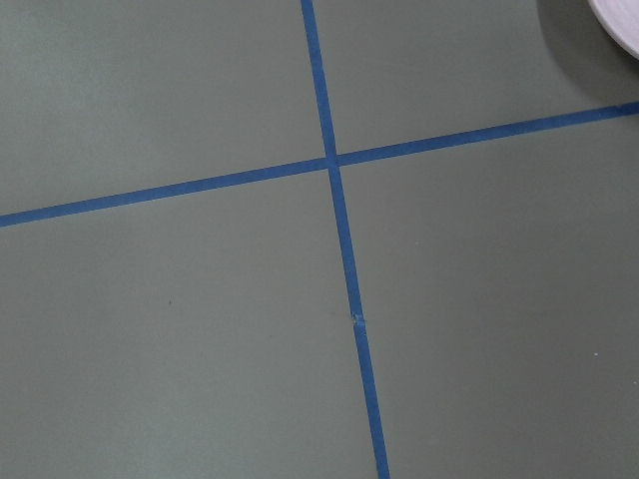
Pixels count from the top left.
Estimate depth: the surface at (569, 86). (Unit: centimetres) The depth is 37.8 cm.
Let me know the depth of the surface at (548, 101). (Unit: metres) Close to 0.380 m.
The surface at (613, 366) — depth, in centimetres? Around 37.6 cm.
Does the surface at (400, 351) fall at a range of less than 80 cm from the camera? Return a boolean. true
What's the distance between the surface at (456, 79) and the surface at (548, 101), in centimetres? My estimate is 7.6 cm.
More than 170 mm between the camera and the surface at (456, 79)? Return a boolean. true
